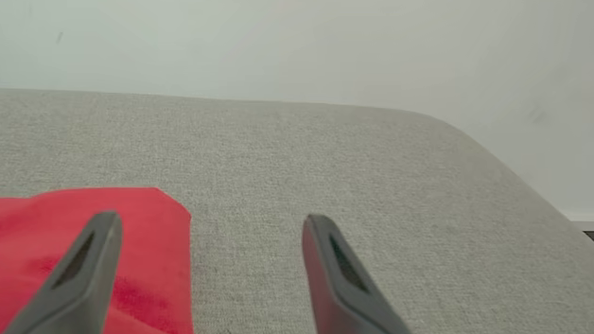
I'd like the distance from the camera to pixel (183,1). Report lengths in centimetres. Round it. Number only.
59
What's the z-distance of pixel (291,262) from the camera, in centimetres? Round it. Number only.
26
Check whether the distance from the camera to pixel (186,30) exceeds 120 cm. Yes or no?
no
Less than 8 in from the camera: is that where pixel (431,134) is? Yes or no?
no
